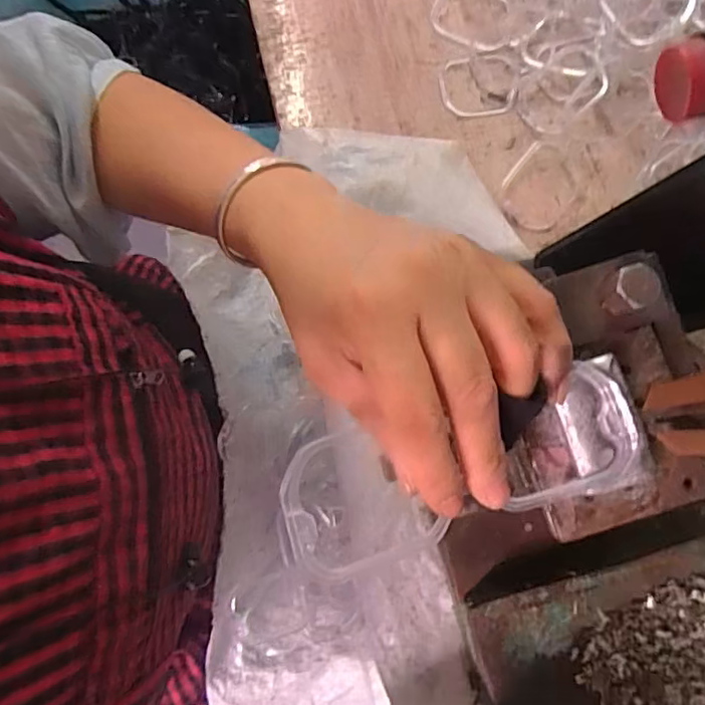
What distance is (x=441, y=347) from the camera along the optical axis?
205 millimetres

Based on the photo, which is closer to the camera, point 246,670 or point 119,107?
point 119,107

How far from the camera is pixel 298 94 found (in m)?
0.517

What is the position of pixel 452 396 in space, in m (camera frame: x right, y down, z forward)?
(0.036, 0.016, 0.207)

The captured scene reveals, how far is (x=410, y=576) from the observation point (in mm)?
430

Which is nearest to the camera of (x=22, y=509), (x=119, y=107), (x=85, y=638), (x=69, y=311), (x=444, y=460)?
(x=444, y=460)

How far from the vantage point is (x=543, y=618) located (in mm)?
359

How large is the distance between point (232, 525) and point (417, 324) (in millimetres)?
357

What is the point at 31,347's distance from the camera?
26.6 centimetres

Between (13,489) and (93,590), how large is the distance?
2.69 inches

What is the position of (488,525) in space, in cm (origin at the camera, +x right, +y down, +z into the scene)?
(9.3, 11.9, 39.4)

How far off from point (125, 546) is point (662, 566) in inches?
12.54

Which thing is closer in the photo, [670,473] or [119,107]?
[670,473]

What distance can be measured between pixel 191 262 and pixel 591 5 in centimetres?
44.3

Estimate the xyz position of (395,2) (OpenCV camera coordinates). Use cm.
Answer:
(4.0, -33.2, 54.5)

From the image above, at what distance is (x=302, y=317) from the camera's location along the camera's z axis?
23.6 cm

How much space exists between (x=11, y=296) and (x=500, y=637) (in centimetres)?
33.0

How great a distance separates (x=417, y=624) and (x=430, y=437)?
0.925ft

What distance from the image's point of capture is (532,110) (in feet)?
1.716

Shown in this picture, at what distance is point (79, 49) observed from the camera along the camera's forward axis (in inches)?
13.41

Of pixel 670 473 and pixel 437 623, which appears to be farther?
pixel 437 623

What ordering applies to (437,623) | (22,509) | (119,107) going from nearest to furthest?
1. (22,509)
2. (119,107)
3. (437,623)

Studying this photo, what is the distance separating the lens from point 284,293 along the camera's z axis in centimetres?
24.7
